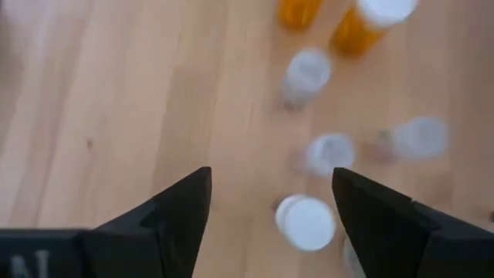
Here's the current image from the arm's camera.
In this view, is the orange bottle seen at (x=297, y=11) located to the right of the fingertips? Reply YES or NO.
YES
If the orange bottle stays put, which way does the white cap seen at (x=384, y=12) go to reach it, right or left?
left
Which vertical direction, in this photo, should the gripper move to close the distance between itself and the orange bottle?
up
